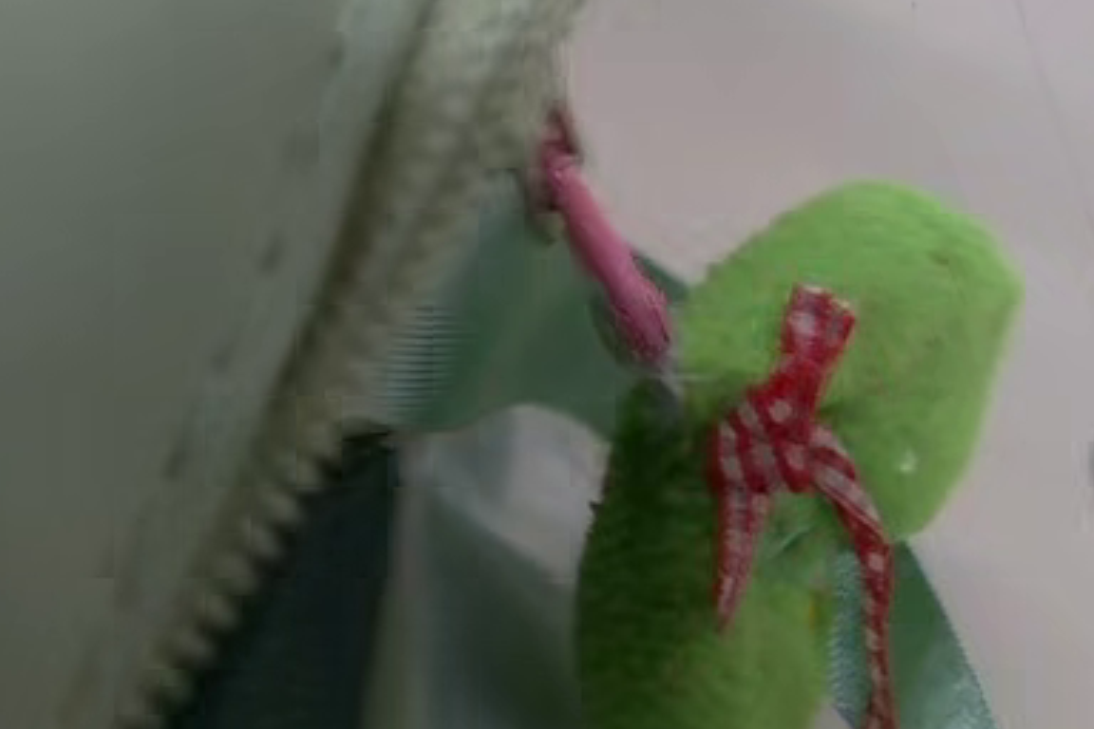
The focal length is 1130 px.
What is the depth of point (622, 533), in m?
0.113
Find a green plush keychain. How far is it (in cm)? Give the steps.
Pixel: (810, 437)
Edges: (613, 452), (920, 527)
Apparent span = sqrt((920 - 613)^2 + (527 - 452)^2) = 316 px
Real span ≈ 3.2 cm
Depth = focal length * real span / apparent span = 1130 * 3.2 / 316 = 11.4 cm
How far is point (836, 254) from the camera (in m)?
0.105
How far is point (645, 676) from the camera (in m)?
0.114
